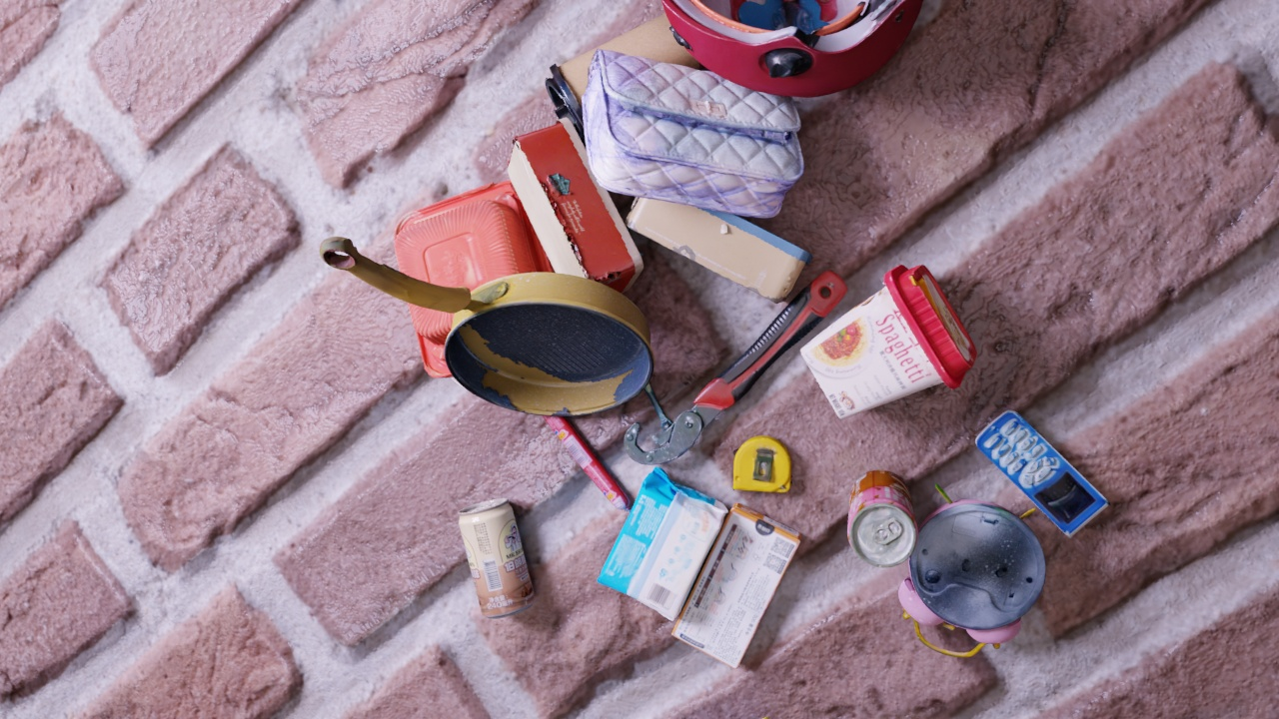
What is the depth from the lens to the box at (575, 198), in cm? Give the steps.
Opposite edges: (537, 129), (619, 291)
True size across the line of sight ~ 17.4 cm
Apparent size = sqrt((619 - 537)**2 + (291 - 129)**2) = 182 px
Focal length ~ 920 px
Depth = focal length * true size / apparent size = 920 * 17.4 / 182 = 88.0 cm
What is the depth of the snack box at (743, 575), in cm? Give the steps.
Opposite edges: (769, 518), (702, 652)
True size across the line of sight ~ 15.1 cm
Apparent size = sqrt((769 - 702)**2 + (652 - 518)**2) = 150 px
Depth = focal length * true size / apparent size = 920 * 15.1 / 150 = 92.6 cm
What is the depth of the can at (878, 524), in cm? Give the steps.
Opposite edges: (882, 470), (882, 567)
True size across the line of sight ~ 8.8 cm
Apparent size = 567 - 470 = 97 px
Depth = focal length * true size / apparent size = 920 * 8.8 / 97 = 83.5 cm
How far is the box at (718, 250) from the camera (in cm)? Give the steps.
Opposite edges: (636, 198), (796, 280)
True size across the line of sight ~ 17.2 cm
Apparent size = sqrt((796 - 636)**2 + (280 - 198)**2) = 180 px
Depth = focal length * true size / apparent size = 920 * 17.2 / 180 = 87.9 cm
